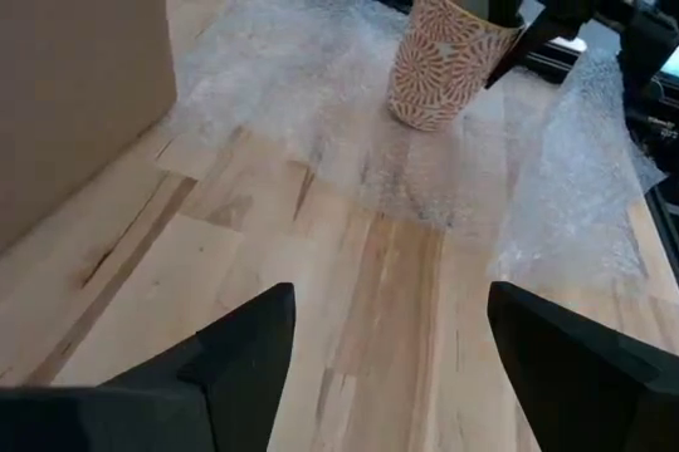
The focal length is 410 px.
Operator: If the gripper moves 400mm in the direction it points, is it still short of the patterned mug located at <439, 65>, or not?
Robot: No
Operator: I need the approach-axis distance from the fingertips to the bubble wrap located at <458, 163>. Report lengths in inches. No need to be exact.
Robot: 10in
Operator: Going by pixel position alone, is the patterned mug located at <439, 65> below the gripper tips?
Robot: No
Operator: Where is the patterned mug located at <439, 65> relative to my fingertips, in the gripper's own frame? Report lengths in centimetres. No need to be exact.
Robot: Right: 5cm, then up: 7cm, then forward: 25cm
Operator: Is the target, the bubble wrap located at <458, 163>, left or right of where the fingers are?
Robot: Right
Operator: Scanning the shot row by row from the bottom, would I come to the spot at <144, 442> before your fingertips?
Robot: Yes
